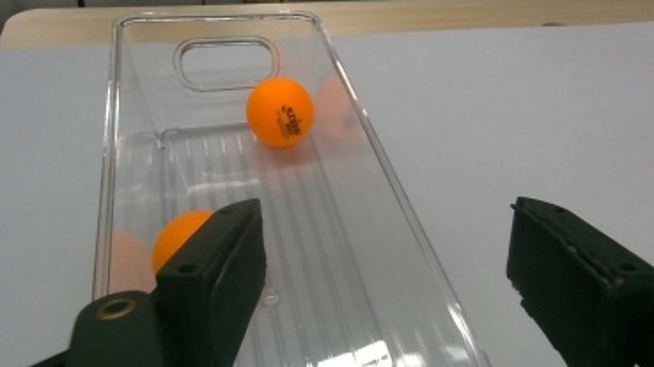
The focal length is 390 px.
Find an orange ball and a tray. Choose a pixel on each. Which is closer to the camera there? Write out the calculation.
Orange ball: pixel (279, 101), depth ≈ 21.1 cm
Tray: pixel (358, 346), depth ≈ 17.5 cm
Depths: 17.5 < 21.1
Closer: tray
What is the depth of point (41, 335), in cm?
16.1
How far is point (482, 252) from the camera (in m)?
0.214
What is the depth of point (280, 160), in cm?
23.6
